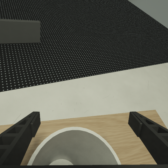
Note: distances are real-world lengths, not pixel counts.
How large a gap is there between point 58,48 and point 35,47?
1.111ft

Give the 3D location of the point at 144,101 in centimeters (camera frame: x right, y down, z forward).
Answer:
(15.1, 4.3, 31.2)

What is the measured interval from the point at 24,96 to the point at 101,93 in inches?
6.57

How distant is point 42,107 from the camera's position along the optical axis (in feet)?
0.725

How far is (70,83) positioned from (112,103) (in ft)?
0.340

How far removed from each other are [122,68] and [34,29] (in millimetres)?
1401

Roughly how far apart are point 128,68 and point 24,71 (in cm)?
153.8

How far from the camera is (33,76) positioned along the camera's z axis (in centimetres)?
135.0

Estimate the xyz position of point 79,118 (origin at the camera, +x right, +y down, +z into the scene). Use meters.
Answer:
(-0.009, 0.066, 0.229)

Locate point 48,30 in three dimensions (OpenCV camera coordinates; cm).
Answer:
(-60.9, -90.3, 201.3)

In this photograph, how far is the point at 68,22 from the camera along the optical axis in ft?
7.904

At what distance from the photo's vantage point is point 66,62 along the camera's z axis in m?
1.644

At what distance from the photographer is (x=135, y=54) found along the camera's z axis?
234.6 cm

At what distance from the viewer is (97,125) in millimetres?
232

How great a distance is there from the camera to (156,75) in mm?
403

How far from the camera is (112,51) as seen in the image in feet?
7.132

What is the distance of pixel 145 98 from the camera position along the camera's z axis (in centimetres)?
31.8

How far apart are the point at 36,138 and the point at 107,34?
2660mm
